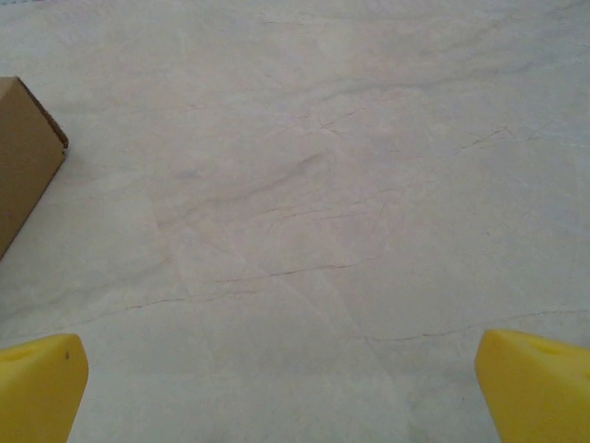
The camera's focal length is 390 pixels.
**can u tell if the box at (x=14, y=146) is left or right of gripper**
left

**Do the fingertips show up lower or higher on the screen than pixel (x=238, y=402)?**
higher

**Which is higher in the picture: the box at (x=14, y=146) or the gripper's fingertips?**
the box at (x=14, y=146)

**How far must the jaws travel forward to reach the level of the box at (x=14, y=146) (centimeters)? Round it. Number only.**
12

